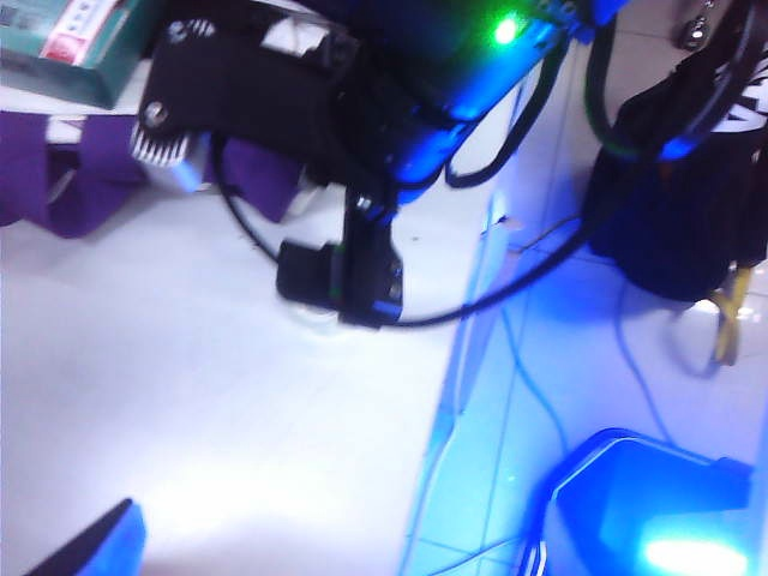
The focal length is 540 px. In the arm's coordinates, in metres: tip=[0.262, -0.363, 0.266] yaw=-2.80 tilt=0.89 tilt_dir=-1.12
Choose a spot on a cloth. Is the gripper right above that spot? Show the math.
Cloth: pixel (60, 180)
Where the gripper would land: (456, 507)
Error right in the picture ≈ -0.234 m
Error up in the picture ≈ 0.192 m
Picture right, in the arm's axes = (cos(yaw), sin(yaw)) = (cos(-2.80), sin(-2.80)) = (-0.942, -0.335)
Picture up, in the arm's axes = (-sin(yaw), cos(yaw)) = (0.335, -0.942)
Move = error right × picture right + error up × picture up = -0.234 × (-0.942, -0.335) + 0.192 × (0.335, -0.942) = (0.285, -0.102) m
Goal = tip + move = (0.262, -0.363) + (0.285, -0.102) = (0.547, -0.465) m
Distance to move = √(0.285² + (-0.102)²) = 0.303 m
Lined up (within 0.02 m)? 0.303 ≥ 0.02, so no
